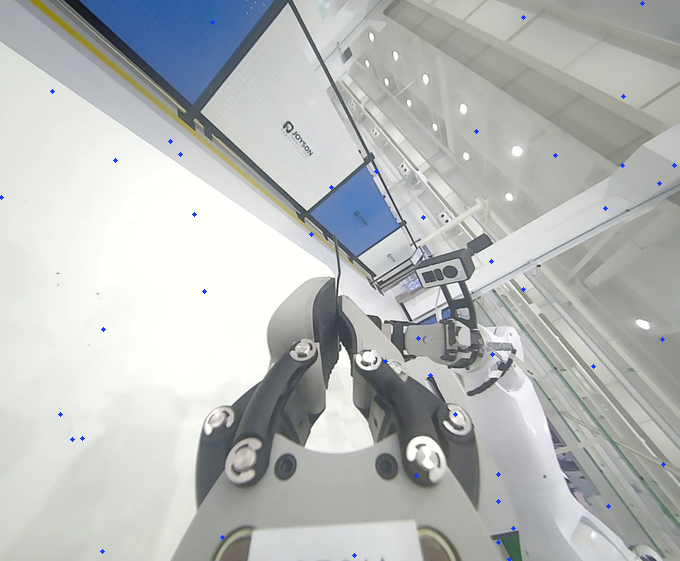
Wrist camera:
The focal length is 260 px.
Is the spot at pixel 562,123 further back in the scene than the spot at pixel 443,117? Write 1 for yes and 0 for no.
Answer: 0
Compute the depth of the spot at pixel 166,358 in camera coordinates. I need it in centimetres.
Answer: 24
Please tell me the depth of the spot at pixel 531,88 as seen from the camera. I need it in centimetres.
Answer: 323
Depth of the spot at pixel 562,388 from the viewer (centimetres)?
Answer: 400
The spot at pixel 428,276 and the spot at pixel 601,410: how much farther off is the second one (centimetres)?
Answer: 335
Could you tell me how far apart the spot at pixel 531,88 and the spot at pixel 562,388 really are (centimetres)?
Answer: 468
